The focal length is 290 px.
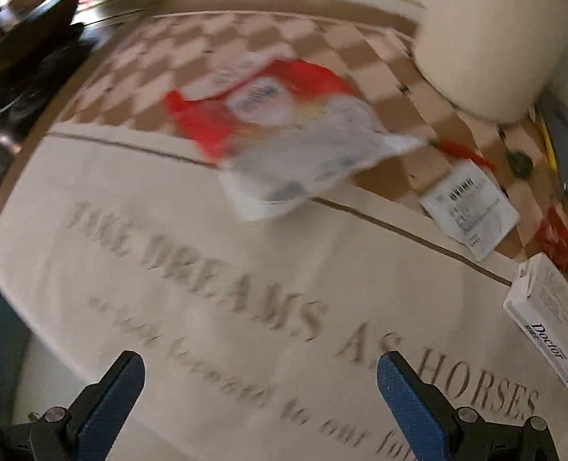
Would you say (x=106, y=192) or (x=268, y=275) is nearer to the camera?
(x=268, y=275)

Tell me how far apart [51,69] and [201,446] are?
22.29 inches

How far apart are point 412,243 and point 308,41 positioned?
268mm

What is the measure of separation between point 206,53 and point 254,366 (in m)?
0.353

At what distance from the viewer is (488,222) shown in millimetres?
200

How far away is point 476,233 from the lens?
197mm

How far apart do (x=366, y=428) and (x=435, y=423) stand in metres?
0.119

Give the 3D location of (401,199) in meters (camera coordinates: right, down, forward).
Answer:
(0.092, -0.026, 0.213)

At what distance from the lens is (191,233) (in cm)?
21.5

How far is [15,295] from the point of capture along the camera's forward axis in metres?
0.210

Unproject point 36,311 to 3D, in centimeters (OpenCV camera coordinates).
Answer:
(-24.7, 7.4, 20.1)

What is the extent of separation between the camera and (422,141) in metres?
0.233

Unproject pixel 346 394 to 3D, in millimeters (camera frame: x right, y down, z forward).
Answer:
(43, 106, 164)

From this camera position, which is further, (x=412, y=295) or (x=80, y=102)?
(x=80, y=102)

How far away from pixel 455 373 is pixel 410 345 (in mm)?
44

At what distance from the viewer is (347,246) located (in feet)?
0.662

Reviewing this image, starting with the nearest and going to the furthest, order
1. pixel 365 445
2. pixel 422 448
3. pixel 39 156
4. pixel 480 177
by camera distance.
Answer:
pixel 422 448, pixel 365 445, pixel 480 177, pixel 39 156

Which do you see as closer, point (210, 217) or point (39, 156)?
point (210, 217)

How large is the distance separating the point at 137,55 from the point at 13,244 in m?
0.315

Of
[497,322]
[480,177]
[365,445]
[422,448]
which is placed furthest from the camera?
[480,177]

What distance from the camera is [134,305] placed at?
0.197 metres

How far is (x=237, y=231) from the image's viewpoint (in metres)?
0.212

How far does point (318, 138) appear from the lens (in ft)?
0.765
